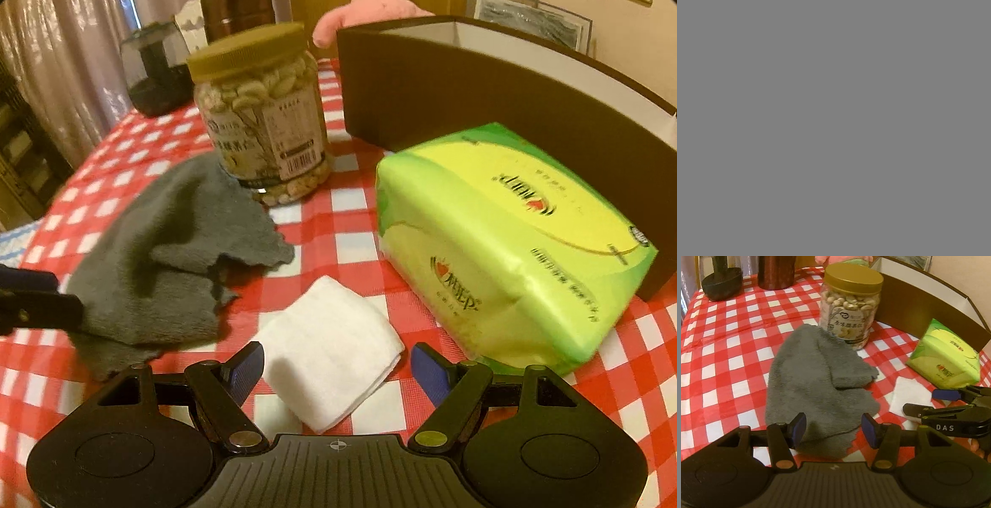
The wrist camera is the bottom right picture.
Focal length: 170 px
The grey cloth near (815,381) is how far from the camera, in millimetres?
218 millimetres.
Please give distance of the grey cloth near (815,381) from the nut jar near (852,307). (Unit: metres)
0.118 metres.
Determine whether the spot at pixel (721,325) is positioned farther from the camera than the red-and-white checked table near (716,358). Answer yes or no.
Yes.
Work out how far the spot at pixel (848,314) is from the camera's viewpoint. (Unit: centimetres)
23.8 centimetres.
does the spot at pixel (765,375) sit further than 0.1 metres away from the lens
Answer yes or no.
Yes.
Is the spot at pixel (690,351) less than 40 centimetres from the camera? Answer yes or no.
Yes.
